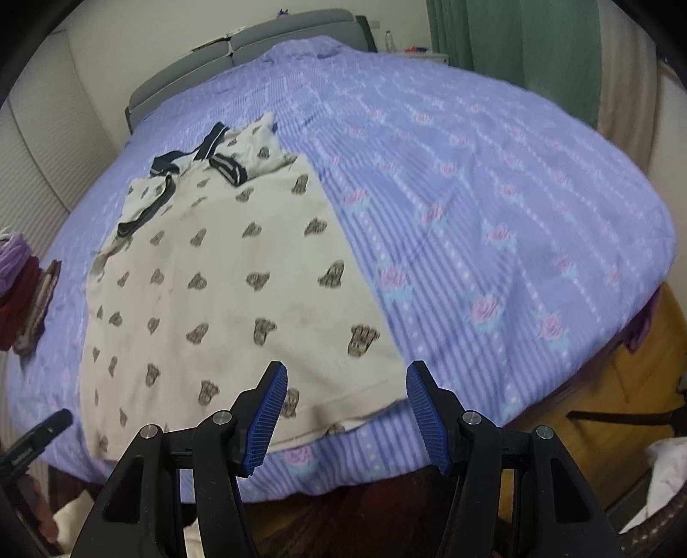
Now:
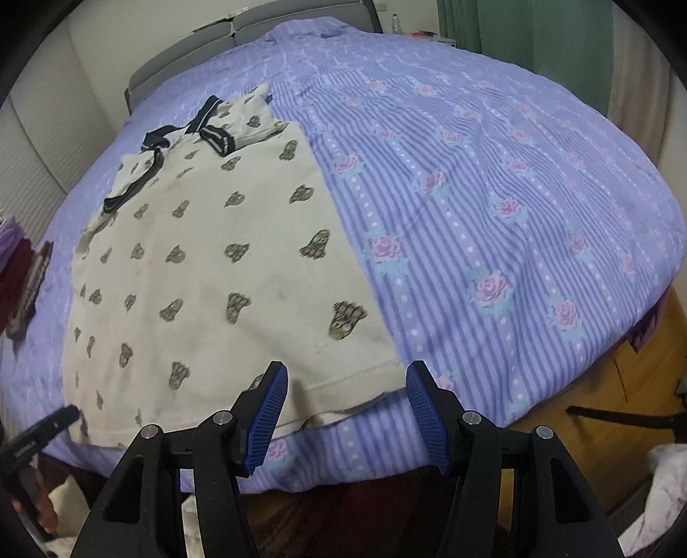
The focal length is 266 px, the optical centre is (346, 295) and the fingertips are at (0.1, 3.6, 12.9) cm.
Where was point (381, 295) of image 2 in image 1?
[391, 319]
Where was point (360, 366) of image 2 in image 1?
[374, 379]
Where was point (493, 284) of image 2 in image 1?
[486, 305]
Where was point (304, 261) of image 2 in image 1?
[322, 290]
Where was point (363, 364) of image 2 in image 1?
[378, 377]
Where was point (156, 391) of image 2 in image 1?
[185, 408]
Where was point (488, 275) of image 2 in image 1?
[482, 297]
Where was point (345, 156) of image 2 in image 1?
[352, 190]
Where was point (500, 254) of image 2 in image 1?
[492, 278]
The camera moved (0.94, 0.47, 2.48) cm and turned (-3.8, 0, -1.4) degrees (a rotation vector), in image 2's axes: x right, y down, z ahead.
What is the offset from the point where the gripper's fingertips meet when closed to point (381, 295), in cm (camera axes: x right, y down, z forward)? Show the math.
Same point in image 1: (391, 319)
Lens distortion: small
Corrected for the turn = (391, 319) rotated by (3.8, 0, 1.4) degrees = (390, 302)
Disparity in x = 390 - 381 = 9 px, too small to triangulate
Depth ≈ 14.8 cm
Right of the camera = (x - centre x) * depth / focal length = (381 - 346) * 14.8 / 266 = 1.9 cm
Down from the camera = (y - centre y) * depth / focal length = (295 - 295) * 14.8 / 266 = 0.0 cm
Offset = (right, down, depth) - fingertips = (1.9, 0.0, 14.8) - (0.1, 3.6, 12.9) = (1.8, -3.6, 1.9) cm
Is that point where the fingertips would close? no
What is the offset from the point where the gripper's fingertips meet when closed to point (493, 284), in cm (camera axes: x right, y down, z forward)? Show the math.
Same point in image 1: (486, 305)
Lens distortion: too large to triangulate
Depth ≈ 14.1 cm
Right of the camera ≈ 8.7 cm
Down from the camera ≈ -0.6 cm
Offset = (right, down, depth) - fingertips = (8.7, -0.6, 14.1) - (0.1, 3.6, 12.9) = (8.6, -4.2, 1.2) cm
Is that point where the fingertips would close? no
